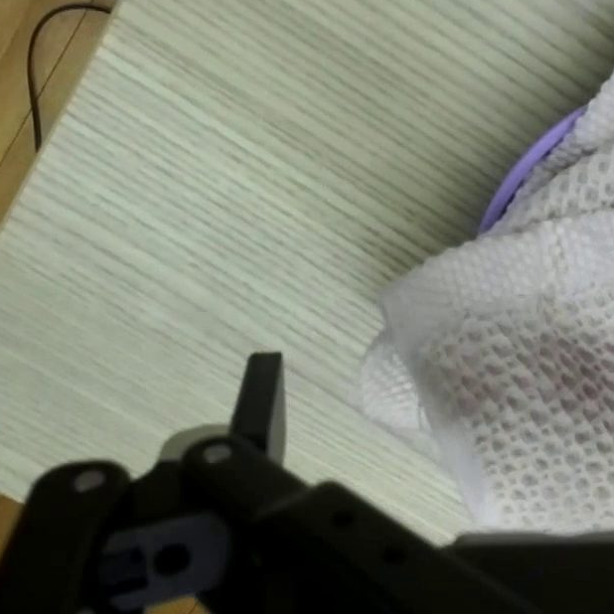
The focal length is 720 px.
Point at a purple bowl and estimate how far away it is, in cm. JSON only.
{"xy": [550, 138], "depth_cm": 19.8}
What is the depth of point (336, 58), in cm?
21.8
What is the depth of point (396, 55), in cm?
21.8
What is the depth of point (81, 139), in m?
0.23
